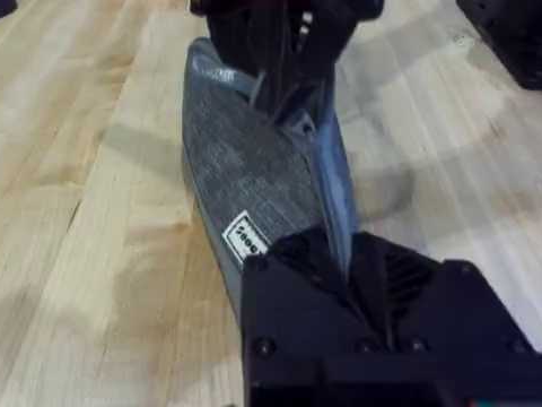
In camera coordinates, the bag at pixel (x=255, y=170) has a depth of 0.22 m.
Along the camera's viewing axis, the point at (x=234, y=139) is 0.23 m out.
As the crow flies, the point at (x=234, y=139) to the point at (x=462, y=192) is 0.18 m.
The point at (x=340, y=88) and the bag at pixel (x=255, y=170) sit about 0.22 m from each other.
Of the point at (x=340, y=88) and the point at (x=172, y=45), the one in front from the camera's view is the point at (x=340, y=88).
